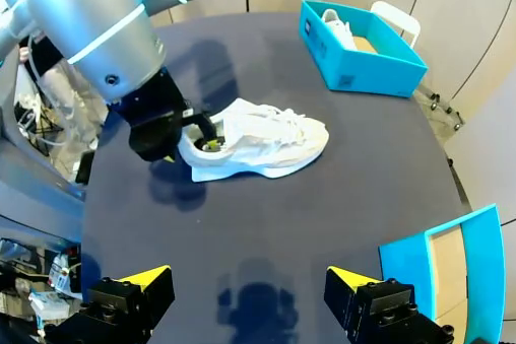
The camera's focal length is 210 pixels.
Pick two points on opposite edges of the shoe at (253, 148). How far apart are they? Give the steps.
Physical size ≈ 12.4 cm
Edge pixels: (251, 104), (255, 172)
Size in the image = √((255 - 251)² + (172 - 104)²) = 68 px
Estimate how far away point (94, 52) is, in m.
0.131
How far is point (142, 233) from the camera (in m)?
0.384
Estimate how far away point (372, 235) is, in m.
0.366
